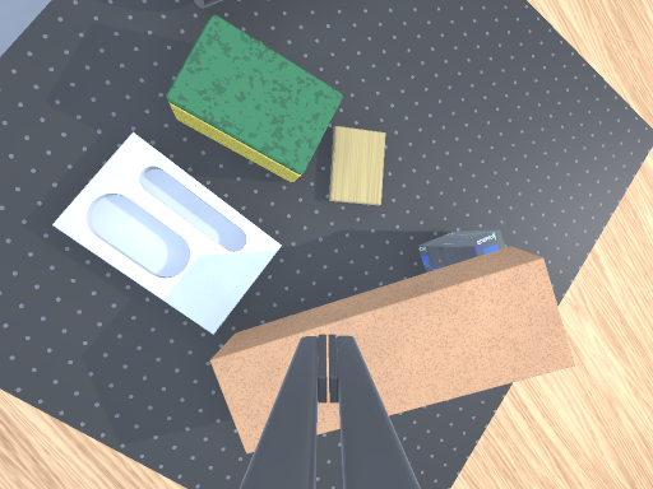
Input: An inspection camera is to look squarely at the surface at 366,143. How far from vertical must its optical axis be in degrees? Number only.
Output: 0
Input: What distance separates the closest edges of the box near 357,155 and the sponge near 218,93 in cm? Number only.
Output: 0.7
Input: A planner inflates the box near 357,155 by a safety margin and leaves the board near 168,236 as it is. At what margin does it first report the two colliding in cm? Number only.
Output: 4.7
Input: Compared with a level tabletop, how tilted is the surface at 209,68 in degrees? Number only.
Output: 0
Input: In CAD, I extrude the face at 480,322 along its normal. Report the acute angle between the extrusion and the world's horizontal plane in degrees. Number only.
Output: 70
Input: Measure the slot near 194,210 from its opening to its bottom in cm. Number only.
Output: 1.0
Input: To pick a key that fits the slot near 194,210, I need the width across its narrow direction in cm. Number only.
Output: 1.6
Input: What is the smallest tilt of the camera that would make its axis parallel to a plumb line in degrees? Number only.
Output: 13
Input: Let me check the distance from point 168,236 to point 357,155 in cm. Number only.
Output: 13.9
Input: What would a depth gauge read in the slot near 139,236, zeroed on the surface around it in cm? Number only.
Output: 0.8
